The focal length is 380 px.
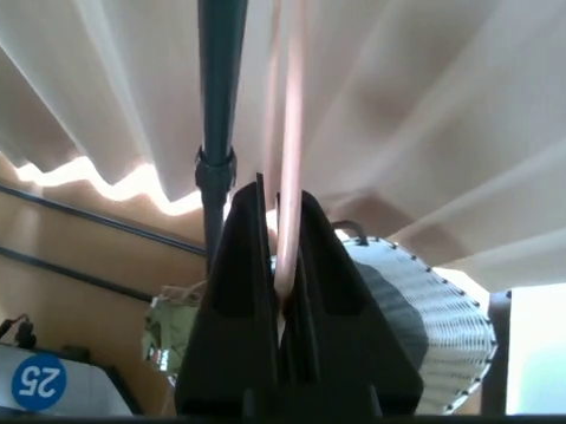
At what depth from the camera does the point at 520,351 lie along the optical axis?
1.008 meters

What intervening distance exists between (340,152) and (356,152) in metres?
0.026

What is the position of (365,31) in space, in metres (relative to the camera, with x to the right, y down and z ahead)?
(0.088, -0.196, 0.423)

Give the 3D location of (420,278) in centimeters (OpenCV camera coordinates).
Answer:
(25.0, 12.2, 73.4)

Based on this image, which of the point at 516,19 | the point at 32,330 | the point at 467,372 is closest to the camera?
the point at 516,19

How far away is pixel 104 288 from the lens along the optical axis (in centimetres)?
94.4

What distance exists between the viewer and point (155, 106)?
646 millimetres

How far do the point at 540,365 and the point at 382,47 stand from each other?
2.906 ft

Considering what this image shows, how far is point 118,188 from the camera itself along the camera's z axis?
100.1 centimetres

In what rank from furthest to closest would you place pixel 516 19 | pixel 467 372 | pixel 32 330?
pixel 32 330 > pixel 467 372 > pixel 516 19

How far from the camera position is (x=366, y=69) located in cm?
48.4

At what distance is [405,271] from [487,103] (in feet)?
1.081

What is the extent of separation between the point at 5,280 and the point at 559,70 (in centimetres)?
116.1

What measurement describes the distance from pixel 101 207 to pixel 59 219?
0.367 feet

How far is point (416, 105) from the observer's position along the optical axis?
55.0 centimetres

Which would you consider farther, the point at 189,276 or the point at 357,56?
the point at 189,276

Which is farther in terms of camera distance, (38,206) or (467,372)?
(38,206)

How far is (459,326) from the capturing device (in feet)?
2.378

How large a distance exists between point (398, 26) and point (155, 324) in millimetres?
476

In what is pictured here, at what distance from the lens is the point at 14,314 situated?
89.2cm

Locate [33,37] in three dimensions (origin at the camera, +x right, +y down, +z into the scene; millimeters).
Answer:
(-350, -246, 500)

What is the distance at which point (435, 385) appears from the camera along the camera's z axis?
27.81 inches

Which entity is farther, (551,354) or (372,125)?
(551,354)
